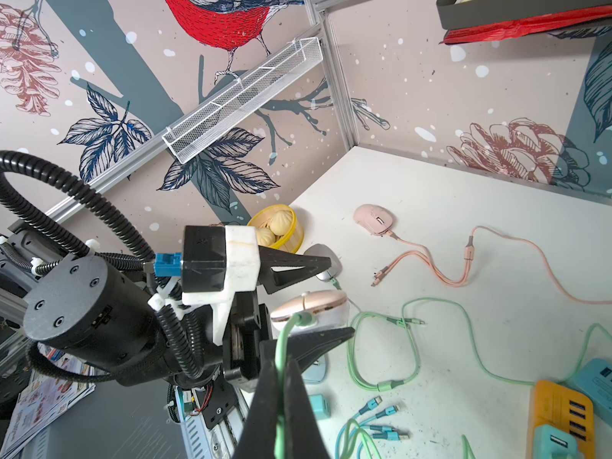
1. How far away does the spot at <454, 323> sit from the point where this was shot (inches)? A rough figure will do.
19 inches
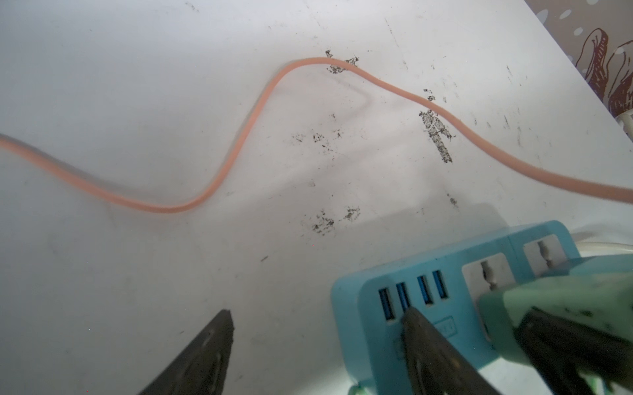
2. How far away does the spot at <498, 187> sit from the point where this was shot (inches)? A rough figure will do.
7 inches
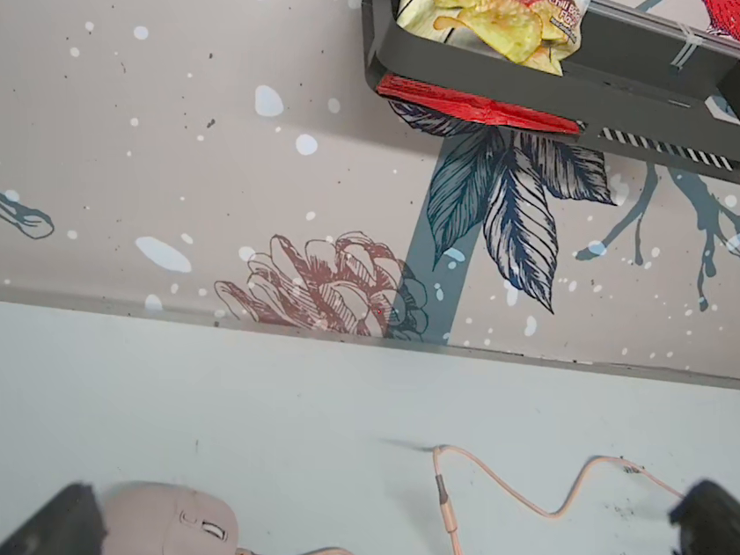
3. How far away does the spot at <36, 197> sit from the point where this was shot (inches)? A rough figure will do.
24 inches
